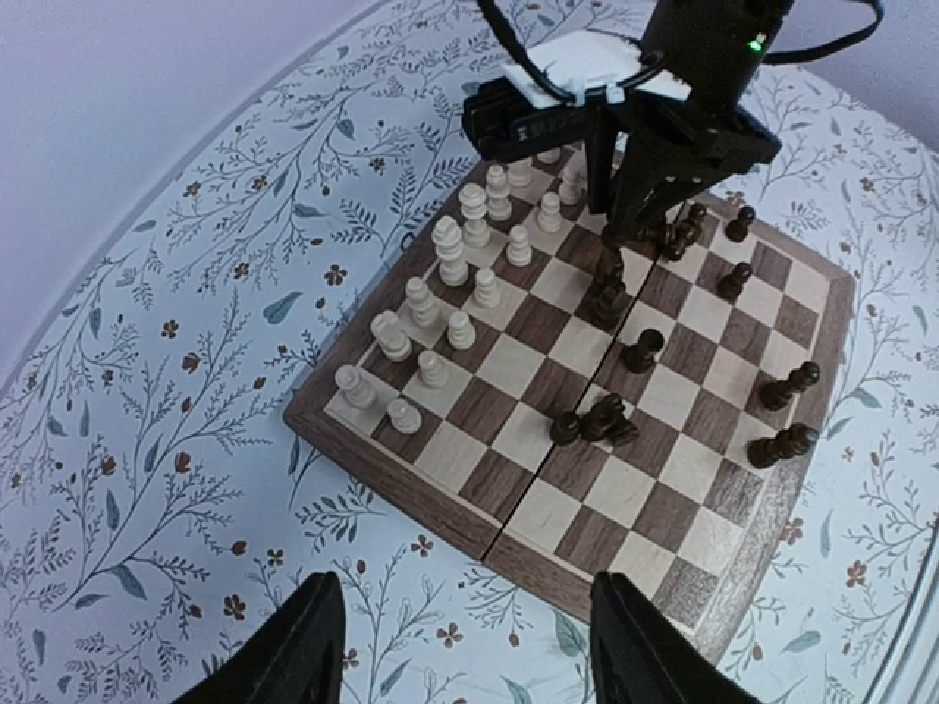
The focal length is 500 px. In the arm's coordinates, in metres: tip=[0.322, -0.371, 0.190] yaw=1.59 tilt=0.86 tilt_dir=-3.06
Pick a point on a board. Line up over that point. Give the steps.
Board: at (669, 509)
Spot straight below the gripper: (490, 571)
Gap right in the picture ~ 0.097 m
Gap up in the picture ~ 0.027 m
Picture right, in the arm's axes = (cos(yaw), sin(yaw)) = (cos(1.59), sin(1.59)) = (-0.019, 1.000)
Picture up, in the arm's axes = (-sin(yaw), cos(yaw)) = (-1.000, -0.019)
Move = gap right * picture right + gap up * picture up = 0.097 * (-0.019, 1.000) + 0.027 * (-1.000, -0.019) = (-0.029, 0.096) m
Goal = tip + move = (0.322, -0.371) + (-0.029, 0.096) = (0.293, -0.275) m
Distance to move = sqrt((-0.029)**2 + 0.096**2) = 0.100 m
Lined up to begin with (within 0.02 m)? 0.100 >= 0.02, so no
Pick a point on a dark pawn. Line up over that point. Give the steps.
Dark pawn: at (637, 355)
Spot straight below the gripper: (490, 571)
Gap right in the picture ~ 0.082 m
Gap up in the picture ~ 0.109 m
Picture right, in the arm's axes = (cos(yaw), sin(yaw)) = (cos(1.59), sin(1.59)) = (-0.019, 1.000)
Picture up, in the arm's axes = (-sin(yaw), cos(yaw)) = (-1.000, -0.019)
Move = gap right * picture right + gap up * picture up = 0.082 * (-0.019, 1.000) + 0.109 * (-1.000, -0.019) = (-0.111, 0.080) m
Goal = tip + move = (0.322, -0.371) + (-0.111, 0.080) = (0.211, -0.291) m
Distance to move = sqrt((-0.111)**2 + 0.080**2) = 0.137 m
Lined up to begin with (within 0.02 m)? 0.137 >= 0.02, so no
